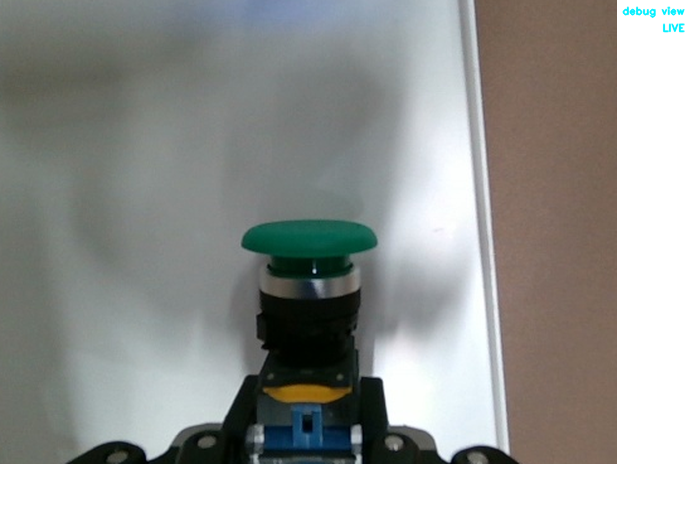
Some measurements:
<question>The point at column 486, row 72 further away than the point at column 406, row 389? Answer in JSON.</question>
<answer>{"result": true}</answer>
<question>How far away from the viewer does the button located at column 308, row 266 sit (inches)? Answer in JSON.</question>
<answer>{"result_in": 5}</answer>
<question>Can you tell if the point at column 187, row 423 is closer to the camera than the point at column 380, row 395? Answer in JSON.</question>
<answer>{"result": false}</answer>
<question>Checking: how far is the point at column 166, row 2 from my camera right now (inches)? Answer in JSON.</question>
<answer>{"result_in": 6}</answer>
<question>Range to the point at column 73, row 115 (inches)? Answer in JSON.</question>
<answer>{"result_in": 7}</answer>
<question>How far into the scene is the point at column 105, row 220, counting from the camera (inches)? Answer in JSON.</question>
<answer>{"result_in": 7}</answer>
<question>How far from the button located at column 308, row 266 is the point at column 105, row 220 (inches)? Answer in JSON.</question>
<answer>{"result_in": 3}</answer>
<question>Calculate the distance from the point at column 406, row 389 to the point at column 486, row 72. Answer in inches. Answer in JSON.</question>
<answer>{"result_in": 6}</answer>
